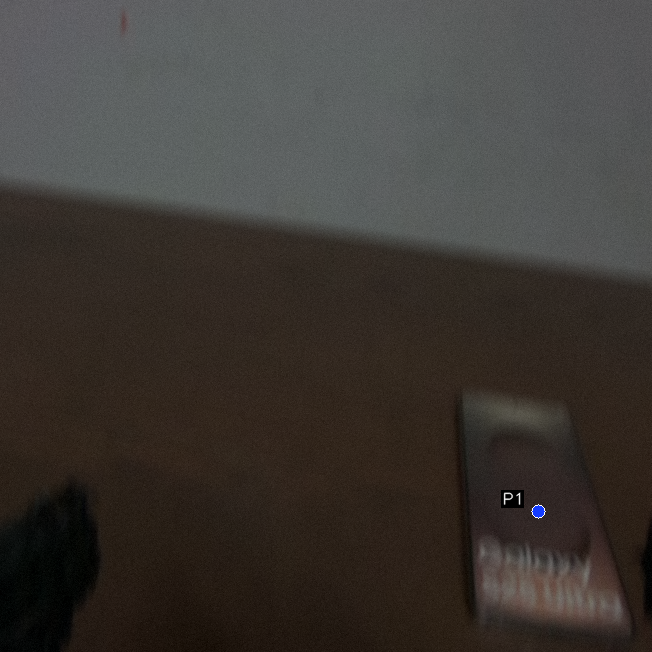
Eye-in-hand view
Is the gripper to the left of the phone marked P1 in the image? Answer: Yes.
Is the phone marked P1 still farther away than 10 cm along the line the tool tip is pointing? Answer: Yes.
